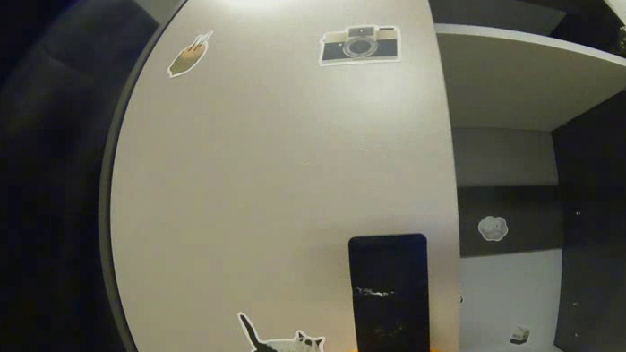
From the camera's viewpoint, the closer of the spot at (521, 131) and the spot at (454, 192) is the spot at (454, 192).
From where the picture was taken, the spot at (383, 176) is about 0.135 metres away.
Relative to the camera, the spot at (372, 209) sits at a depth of 0.133 metres.
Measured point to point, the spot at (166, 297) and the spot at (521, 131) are 0.503 metres apart.
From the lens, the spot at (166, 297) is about 0.159 metres away.
